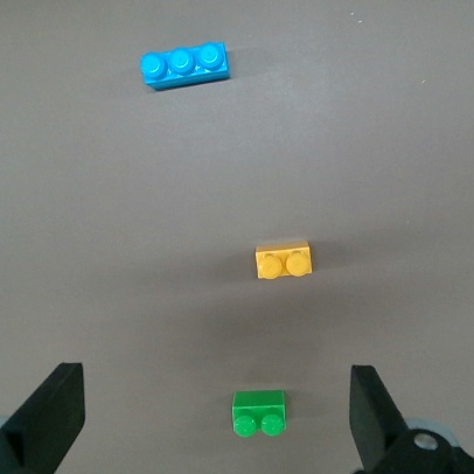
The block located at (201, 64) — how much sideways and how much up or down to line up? Slide 0.041 m to the left and 0.186 m up.
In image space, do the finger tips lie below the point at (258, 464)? No.
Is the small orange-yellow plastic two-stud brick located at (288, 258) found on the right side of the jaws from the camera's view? yes
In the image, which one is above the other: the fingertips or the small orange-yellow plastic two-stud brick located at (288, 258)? The small orange-yellow plastic two-stud brick located at (288, 258) appears above the fingertips in the image.
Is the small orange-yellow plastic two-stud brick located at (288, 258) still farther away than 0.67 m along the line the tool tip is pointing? no
